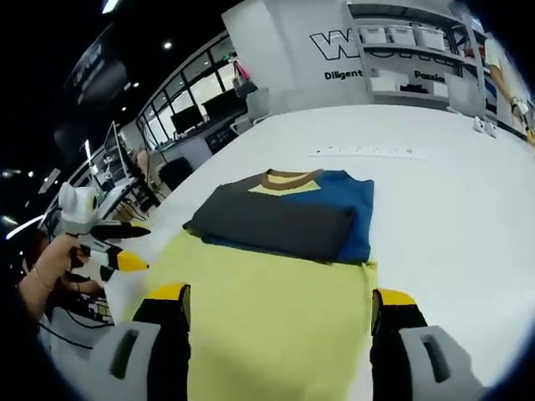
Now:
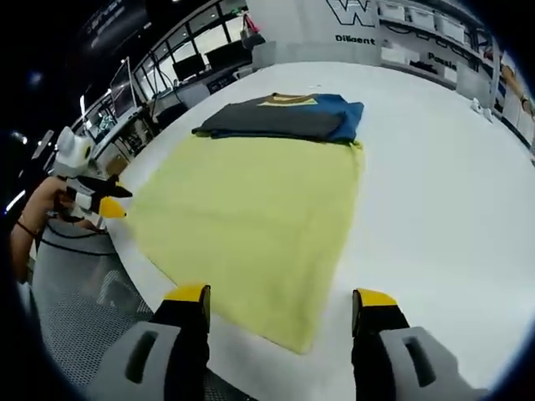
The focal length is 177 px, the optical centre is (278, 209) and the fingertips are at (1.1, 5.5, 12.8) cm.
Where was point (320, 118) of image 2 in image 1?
[324, 222]
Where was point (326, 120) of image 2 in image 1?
[331, 227]
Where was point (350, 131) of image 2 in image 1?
[362, 243]
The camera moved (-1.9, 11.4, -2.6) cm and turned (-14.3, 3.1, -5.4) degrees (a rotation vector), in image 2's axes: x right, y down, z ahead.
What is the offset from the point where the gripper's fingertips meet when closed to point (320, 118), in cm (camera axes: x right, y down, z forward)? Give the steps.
In image 1: (324, 222)
Lens distortion: too large to triangulate
Depth ≈ 26.4 cm
Right of the camera ≈ 7.1 cm
Down from the camera ≈ -15.4 cm
From the fingertips = (right, down, depth) - fingertips = (7.1, -15.4, 26.4) - (1.1, 5.5, 12.8) = (6.0, -20.9, 13.6) cm
Would closing now pinch that exact spot? no
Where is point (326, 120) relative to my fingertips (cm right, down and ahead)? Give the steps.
In image 1: (331, 227)
Lens distortion: too large to triangulate
Depth ≈ 25.6 cm
Right of the camera ≈ 7.9 cm
Down from the camera ≈ -14.5 cm
From the fingertips = (right, down, depth) - fingertips = (7.9, -14.5, 25.6) - (1.1, 5.5, 12.8) = (6.8, -20.0, 12.8) cm
Would closing now pinch that exact spot? no
